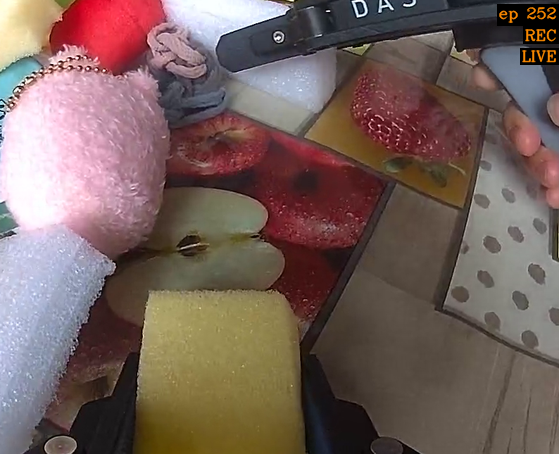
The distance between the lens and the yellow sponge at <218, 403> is 90 mm.
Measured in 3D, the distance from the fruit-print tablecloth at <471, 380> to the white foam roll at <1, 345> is 145 mm.
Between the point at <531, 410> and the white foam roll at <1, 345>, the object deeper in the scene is the point at <531, 410>.
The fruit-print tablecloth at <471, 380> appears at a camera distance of 131 mm.
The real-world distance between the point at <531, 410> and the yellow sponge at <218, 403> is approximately 112 mm.
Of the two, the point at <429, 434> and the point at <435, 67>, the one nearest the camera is the point at <429, 434>.
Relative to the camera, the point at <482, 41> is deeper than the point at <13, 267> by 24 mm.
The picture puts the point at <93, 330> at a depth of 127 mm.
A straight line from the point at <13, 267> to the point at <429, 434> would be 132 mm long.
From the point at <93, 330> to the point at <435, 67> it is 261 mm.
